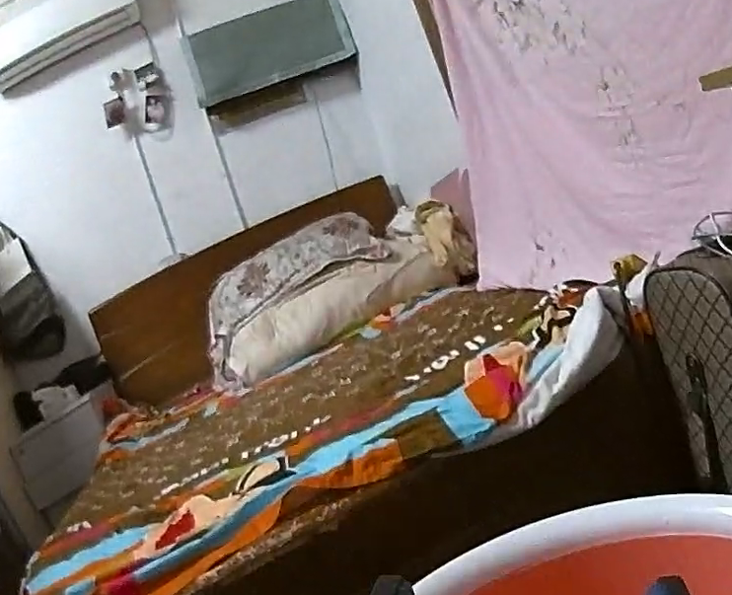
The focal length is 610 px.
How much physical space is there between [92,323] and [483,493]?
226.9 centimetres

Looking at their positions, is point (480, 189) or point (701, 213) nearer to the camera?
point (701, 213)

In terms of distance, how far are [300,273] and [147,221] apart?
91.4cm

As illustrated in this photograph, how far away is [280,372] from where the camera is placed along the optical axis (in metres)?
1.967

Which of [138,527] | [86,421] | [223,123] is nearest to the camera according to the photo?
[138,527]

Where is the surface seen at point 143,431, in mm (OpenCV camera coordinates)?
(-813, 429, 2045)

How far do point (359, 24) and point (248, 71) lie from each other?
526 millimetres

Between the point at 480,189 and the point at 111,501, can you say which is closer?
the point at 111,501

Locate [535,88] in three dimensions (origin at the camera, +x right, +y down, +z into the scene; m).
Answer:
(0.395, -0.547, 1.450)

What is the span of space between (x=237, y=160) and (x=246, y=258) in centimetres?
47.2

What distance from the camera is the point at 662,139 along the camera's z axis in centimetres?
107.0

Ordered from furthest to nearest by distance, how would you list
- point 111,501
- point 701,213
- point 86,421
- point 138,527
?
point 86,421 > point 111,501 > point 701,213 > point 138,527

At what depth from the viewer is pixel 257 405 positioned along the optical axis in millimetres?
1634

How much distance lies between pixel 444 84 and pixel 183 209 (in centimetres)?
130.5

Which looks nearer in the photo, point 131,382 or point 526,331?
point 526,331

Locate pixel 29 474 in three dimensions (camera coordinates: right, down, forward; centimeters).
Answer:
(-134.5, 57.2, 203.3)

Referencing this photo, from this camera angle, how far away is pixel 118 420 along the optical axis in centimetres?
214.6

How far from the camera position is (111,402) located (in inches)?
88.85

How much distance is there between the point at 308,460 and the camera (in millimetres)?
934

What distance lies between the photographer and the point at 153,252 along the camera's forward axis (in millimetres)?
2625

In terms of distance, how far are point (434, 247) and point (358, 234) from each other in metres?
0.283

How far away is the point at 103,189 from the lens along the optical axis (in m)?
2.579

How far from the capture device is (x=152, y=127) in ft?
8.595
